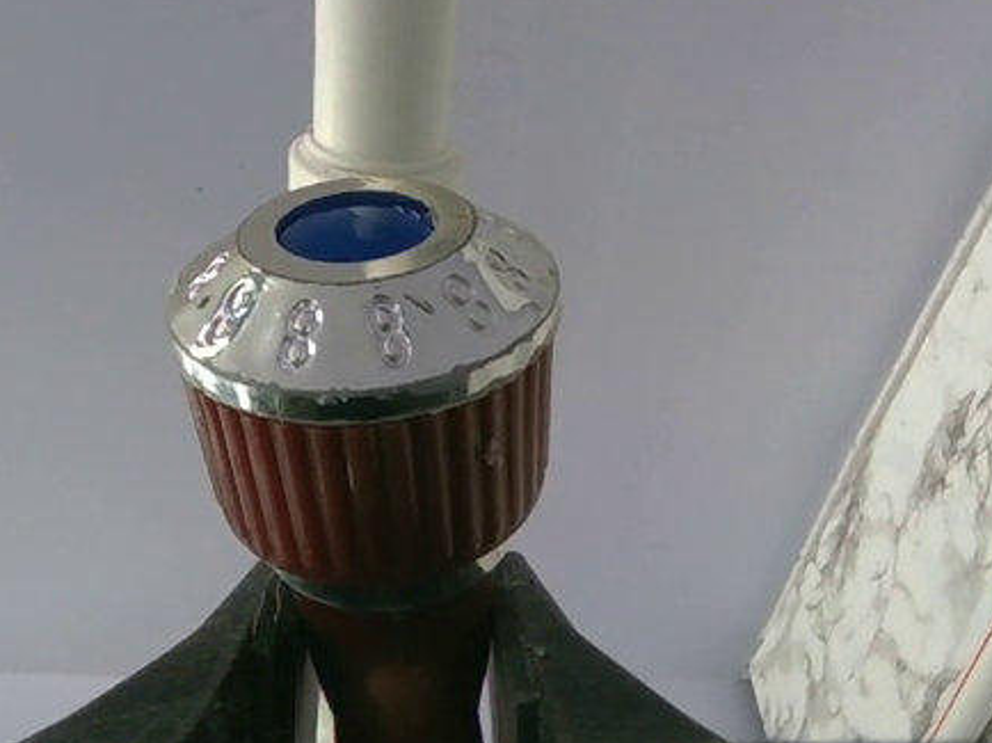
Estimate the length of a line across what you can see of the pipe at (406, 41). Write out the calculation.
Real size ≈ 2.4 cm
Opposite edges: (317, 39), (456, 43)
Apparent size = √((456 - 317)² + (43 - 39)²) = 139 px
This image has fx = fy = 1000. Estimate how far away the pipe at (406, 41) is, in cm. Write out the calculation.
Distance = focal length × real size / apparent size = 1000 × 2.4 / 139 = 17.3 cm
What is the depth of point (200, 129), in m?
0.573
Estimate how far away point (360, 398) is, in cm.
9.3
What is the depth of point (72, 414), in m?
0.727
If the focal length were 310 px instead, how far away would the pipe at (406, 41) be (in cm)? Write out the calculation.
Distance = focal length × real size / apparent size = 310 × 2.4 / 139 = 5.4 cm
